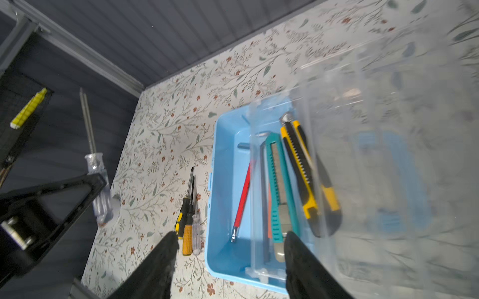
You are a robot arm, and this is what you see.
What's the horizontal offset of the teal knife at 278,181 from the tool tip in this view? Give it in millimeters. Something like 68 mm to the right.
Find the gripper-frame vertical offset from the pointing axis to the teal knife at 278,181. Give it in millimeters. The up/down offset of the teal knife at 278,181 from the tool axis, in the end effector's frame, is 59 mm down.
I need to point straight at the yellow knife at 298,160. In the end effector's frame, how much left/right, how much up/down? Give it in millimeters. The gripper should go 92 mm to the right and 28 mm down.
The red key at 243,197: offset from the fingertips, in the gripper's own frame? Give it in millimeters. The fingertips will meet the red key at 243,197 after a gripper-frame move of 27 mm to the right, 147 mm down and 192 mm forward.
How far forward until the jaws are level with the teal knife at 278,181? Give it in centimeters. 12.5 cm ahead.
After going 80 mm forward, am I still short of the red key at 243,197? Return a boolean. True
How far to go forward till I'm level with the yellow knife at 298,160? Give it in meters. Estimated 0.127 m.
